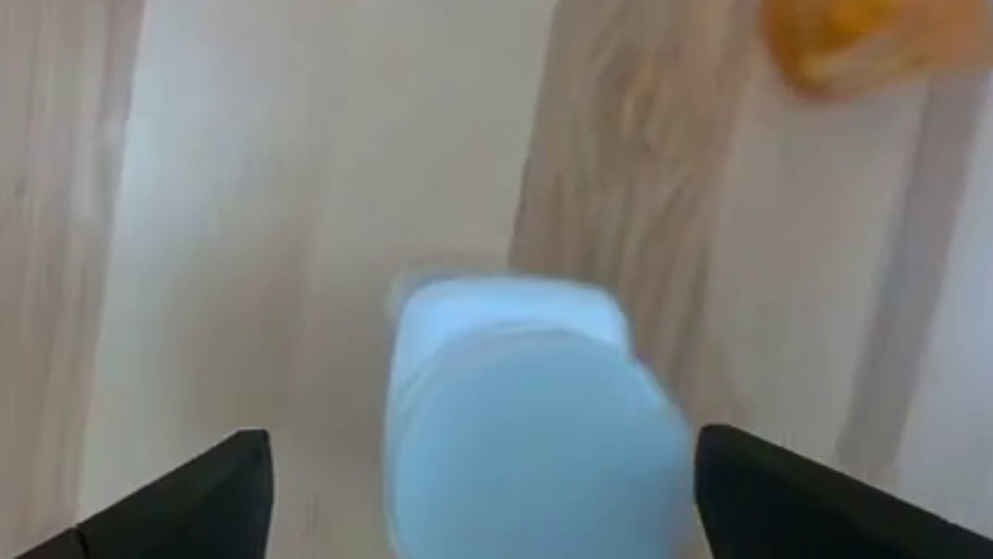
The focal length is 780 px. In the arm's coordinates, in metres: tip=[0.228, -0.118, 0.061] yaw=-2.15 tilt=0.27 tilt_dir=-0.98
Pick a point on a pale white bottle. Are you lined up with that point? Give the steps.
Pale white bottle: pixel (536, 428)
Spot straight below the gripper: (484, 466)
Gap right in the image ≈ 0.005 m
Gap up in the image ≈ 0.008 m
Image right, in the arm's axes = (cos(yaw), sin(yaw)) = (cos(-2.15), sin(-2.15)) = (-0.547, -0.837)
Image up, in the arm's axes = (-sin(yaw), cos(yaw)) = (0.837, -0.547)
Move = gap right × image right + gap up × image up = 0.005 × (-0.547, -0.837) + 0.008 × (0.837, -0.547) = (0.004, -0.009) m
Target = tip + move = (0.228, -0.118) + (0.004, -0.009) = (0.232, -0.127) m
Distance to move = √(0.004² + (-0.009)²) = 0.010 m
Lined up (within 0.02 m)? 0.010 < 0.02, so yes
